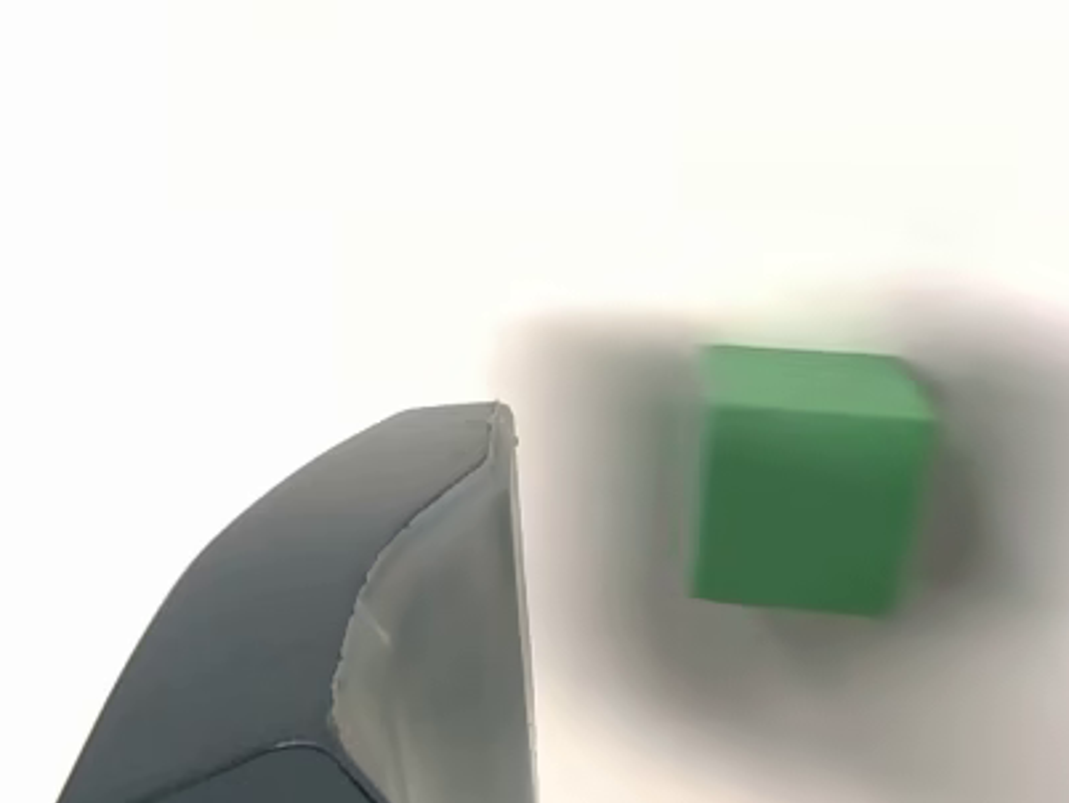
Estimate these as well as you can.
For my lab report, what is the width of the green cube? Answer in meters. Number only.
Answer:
0.038
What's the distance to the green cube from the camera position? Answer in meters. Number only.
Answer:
0.181
